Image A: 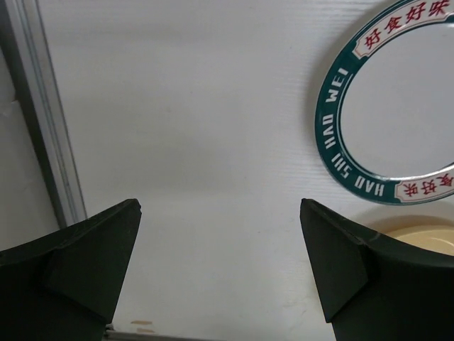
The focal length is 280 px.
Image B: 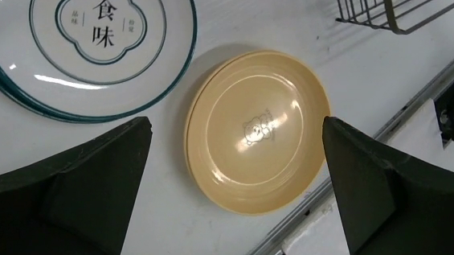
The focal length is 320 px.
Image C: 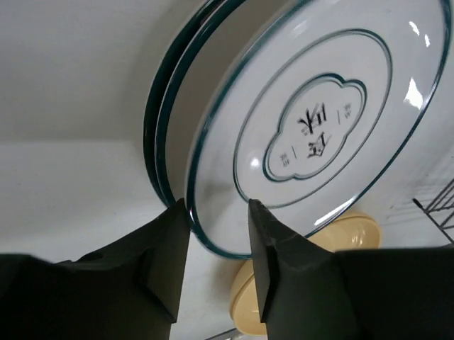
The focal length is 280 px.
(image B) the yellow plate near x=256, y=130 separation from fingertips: 0.254 meters
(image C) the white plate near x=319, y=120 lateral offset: 0.063 meters right
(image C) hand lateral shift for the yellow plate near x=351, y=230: 0.152 meters right
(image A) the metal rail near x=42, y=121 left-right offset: 0.190 meters left
